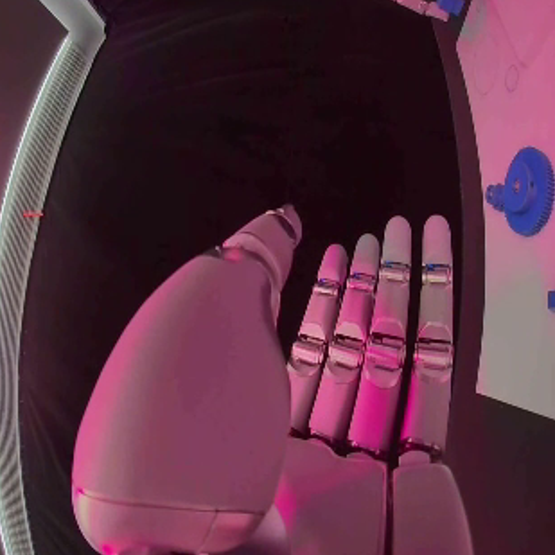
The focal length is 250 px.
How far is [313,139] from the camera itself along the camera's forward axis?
2.266 feet

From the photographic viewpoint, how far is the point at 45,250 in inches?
34.85

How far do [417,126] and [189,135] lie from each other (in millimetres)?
752

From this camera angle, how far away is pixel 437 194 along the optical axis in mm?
567

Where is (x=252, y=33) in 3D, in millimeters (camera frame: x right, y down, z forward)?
(-88, -820, 840)

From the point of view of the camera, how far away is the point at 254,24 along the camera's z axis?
33.54 inches

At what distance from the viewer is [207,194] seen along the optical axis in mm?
725

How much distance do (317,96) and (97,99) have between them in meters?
1.187

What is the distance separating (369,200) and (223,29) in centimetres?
90.2

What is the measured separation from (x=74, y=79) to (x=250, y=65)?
1231 mm

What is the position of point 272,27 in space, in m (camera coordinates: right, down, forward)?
(-0.006, -0.829, 0.827)

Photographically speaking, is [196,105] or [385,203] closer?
[385,203]

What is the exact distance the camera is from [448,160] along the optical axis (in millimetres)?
556

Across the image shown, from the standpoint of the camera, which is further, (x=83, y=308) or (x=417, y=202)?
(x=83, y=308)

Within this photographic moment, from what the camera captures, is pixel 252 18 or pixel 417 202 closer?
pixel 417 202

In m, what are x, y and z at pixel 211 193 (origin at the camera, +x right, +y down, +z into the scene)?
(-0.202, -0.210, 0.724)

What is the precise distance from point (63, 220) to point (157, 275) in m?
0.692

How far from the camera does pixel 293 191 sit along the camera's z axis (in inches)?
26.50

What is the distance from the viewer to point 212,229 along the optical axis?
2.301 ft

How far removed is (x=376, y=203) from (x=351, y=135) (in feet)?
0.619

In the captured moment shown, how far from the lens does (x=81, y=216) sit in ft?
2.797
